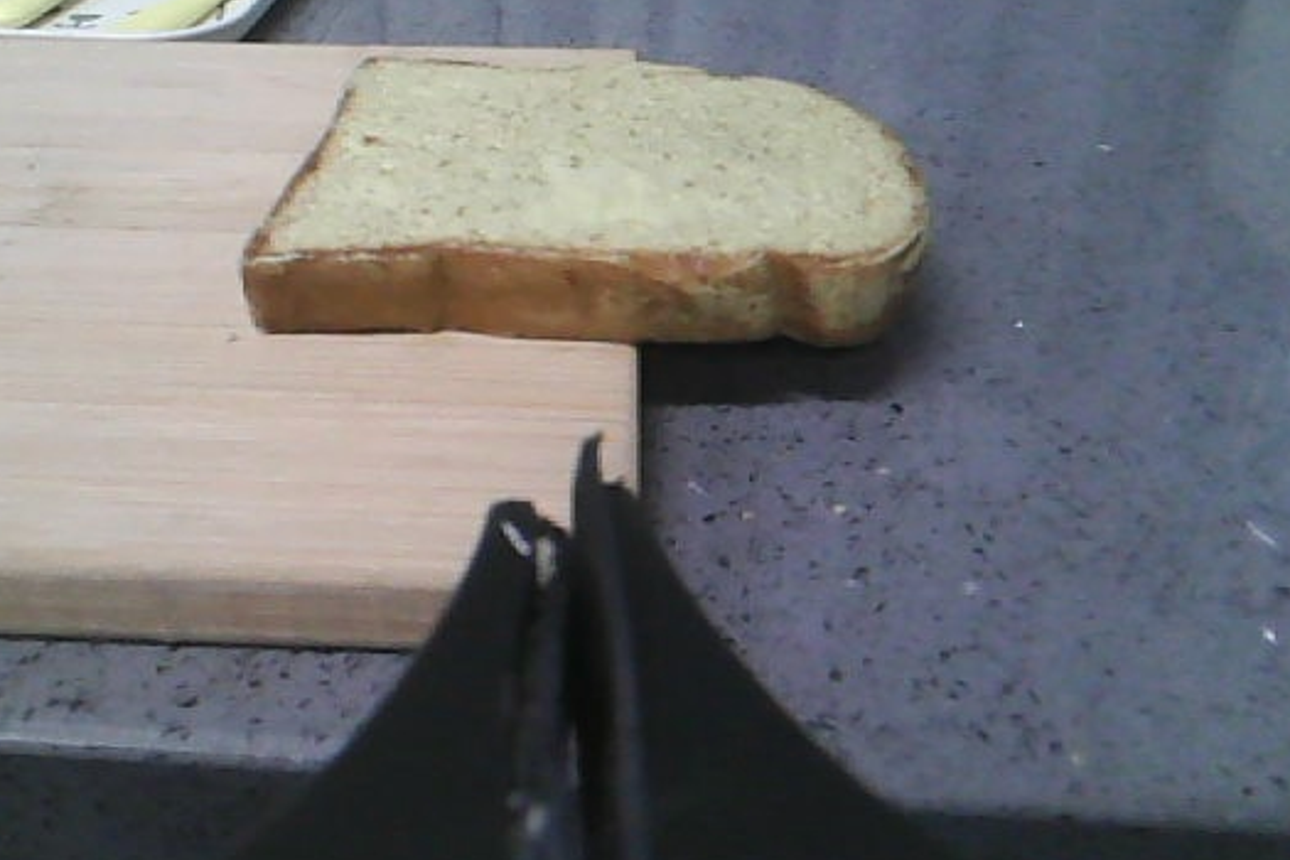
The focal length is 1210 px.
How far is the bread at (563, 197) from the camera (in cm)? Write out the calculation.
Real size ≈ 13.9 cm
Edges: (291, 188), (927, 210)
Apparent size = √((927 − 291)² + (210 − 188)²) = 636 px
Distance = focal length × real size ÷ apparent size = 1210 × 13.9 ÷ 636 = 26.4 cm
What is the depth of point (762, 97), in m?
0.318
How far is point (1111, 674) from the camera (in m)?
0.192
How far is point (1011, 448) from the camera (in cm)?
24.3
